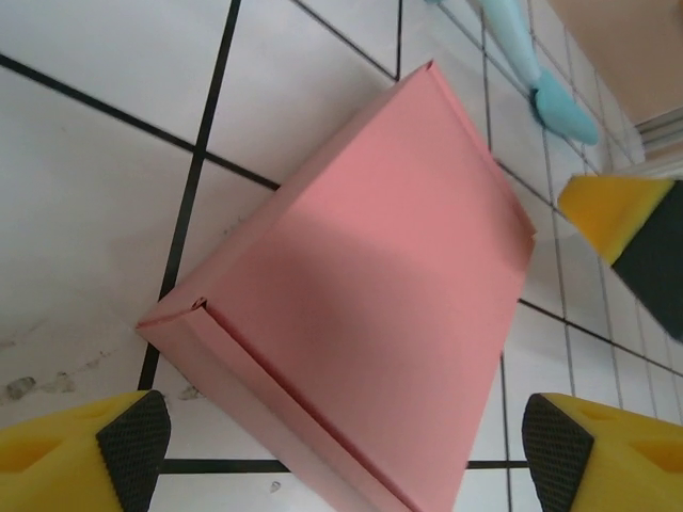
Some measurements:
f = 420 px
(1) Less than 20 centimeters from the camera: is that where the surface at (608, 18) is? Reply YES or NO.
Solution: NO
(2) The surface at (255, 350) is it farther from camera than the surface at (75, 84)? Reply YES or NO.
Solution: NO
(3) does the surface at (443, 373) exceed 5.8 centimeters in distance from the camera
Reply YES or NO.
Solution: YES
